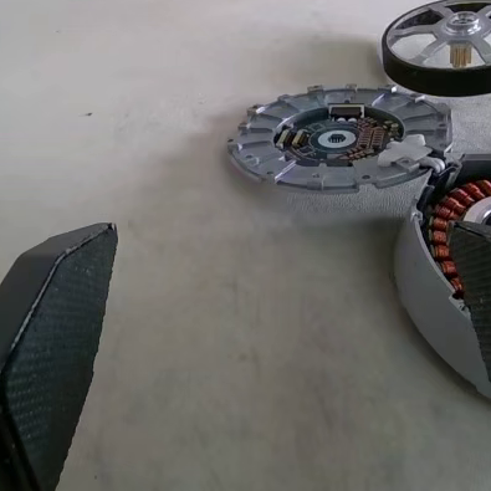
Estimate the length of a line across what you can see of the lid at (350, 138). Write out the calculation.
True span ≈ 8.3 cm
Edge pixels: (231, 138), (450, 138)
Span in the image = 450 − 231 = 219 px
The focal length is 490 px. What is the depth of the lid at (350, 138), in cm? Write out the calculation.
Distance = focal length × true span ÷ span in the image = 490 × 8.3 ÷ 219 = 18.6 cm
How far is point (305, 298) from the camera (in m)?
0.152
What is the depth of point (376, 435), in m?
0.119
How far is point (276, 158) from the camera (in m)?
0.186
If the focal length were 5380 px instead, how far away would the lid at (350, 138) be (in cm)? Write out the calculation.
Distance = focal length × true span ÷ span in the image = 5380 × 8.3 ÷ 219 = 203.9 cm
